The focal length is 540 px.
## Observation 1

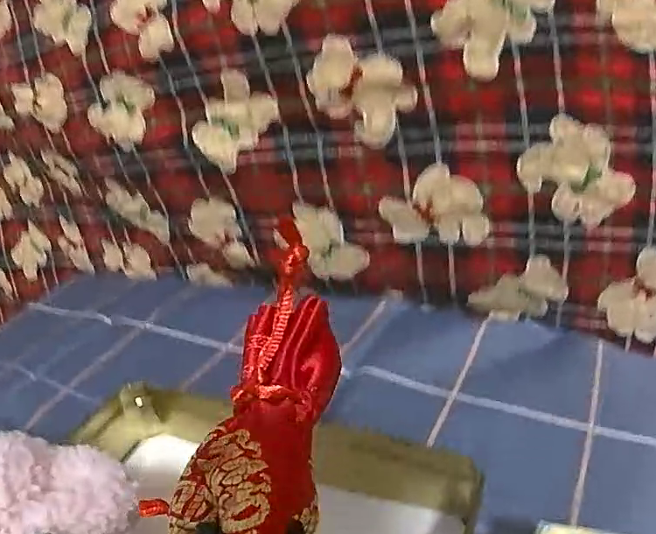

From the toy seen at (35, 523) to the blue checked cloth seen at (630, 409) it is 0.324 meters.
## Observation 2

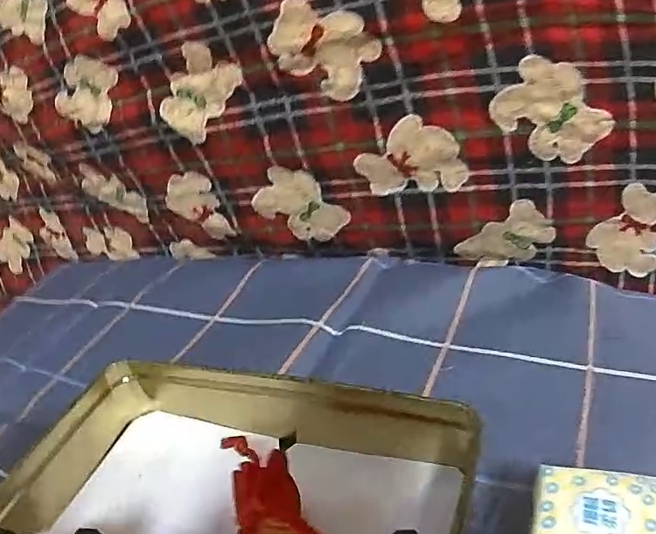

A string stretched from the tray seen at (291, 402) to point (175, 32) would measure 0.273 meters.
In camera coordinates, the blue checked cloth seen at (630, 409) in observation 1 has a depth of 0.293 meters.
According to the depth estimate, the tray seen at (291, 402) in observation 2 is 0.245 meters from the camera.
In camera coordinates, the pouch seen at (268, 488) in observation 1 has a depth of 0.105 meters.
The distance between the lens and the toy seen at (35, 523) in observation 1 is 0.117 meters.
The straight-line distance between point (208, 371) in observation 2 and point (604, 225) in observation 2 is 0.276 meters.
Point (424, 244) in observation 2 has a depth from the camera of 0.401 meters.
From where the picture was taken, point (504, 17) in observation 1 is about 0.284 meters away.
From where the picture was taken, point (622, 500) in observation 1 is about 0.234 meters away.
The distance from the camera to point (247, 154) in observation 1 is 0.401 meters.
